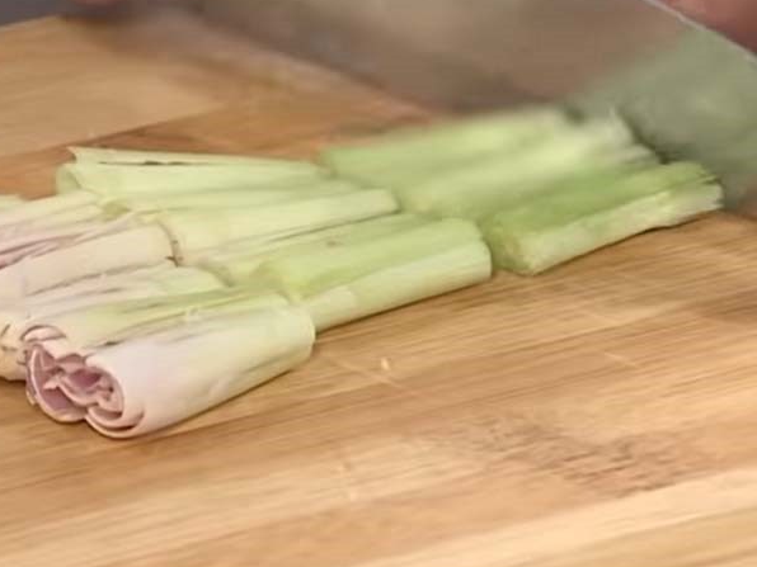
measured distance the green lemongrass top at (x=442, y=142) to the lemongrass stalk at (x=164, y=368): 10.0cm
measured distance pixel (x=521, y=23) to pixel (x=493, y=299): 6.1cm
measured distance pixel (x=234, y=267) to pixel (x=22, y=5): 14.1cm
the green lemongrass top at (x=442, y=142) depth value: 63.1cm
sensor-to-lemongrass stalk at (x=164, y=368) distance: 55.5cm
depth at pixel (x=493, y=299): 58.6cm
